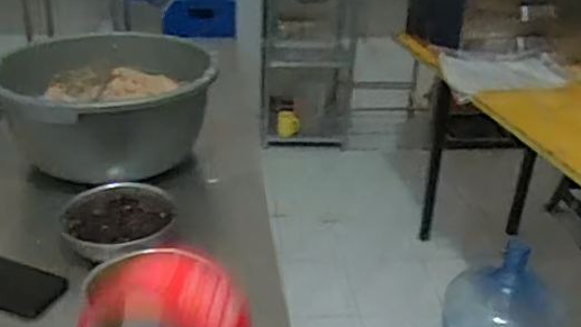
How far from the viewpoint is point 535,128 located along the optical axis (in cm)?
152.9

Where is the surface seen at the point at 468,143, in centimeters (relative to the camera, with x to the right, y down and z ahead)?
(69.7, -7.8, 269.8)

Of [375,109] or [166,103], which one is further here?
[375,109]

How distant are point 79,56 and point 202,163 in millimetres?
316

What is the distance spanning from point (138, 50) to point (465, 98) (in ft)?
2.95

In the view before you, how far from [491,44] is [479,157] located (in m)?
0.99

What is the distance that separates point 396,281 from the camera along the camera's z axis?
84.39 inches

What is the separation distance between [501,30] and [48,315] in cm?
148.8

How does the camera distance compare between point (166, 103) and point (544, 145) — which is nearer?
point (166, 103)

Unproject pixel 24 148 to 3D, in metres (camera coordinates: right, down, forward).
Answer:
(-0.403, -0.023, 0.973)

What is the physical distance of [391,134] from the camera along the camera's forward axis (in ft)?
9.56

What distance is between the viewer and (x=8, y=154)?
3.228 feet

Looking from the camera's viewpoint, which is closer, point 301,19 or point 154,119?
point 154,119

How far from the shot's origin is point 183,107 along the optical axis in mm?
989

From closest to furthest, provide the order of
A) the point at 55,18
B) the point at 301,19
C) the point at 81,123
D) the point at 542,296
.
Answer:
the point at 81,123 → the point at 542,296 → the point at 55,18 → the point at 301,19

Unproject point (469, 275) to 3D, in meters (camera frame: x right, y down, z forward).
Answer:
(0.436, 0.277, 1.661)

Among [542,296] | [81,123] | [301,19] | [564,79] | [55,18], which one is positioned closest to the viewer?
[81,123]

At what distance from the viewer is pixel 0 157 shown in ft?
3.23

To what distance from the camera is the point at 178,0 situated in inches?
105.76

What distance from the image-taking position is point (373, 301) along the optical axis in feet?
6.67

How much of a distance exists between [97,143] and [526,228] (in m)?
1.75

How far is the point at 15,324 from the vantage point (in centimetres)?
73.4

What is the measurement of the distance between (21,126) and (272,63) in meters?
1.90
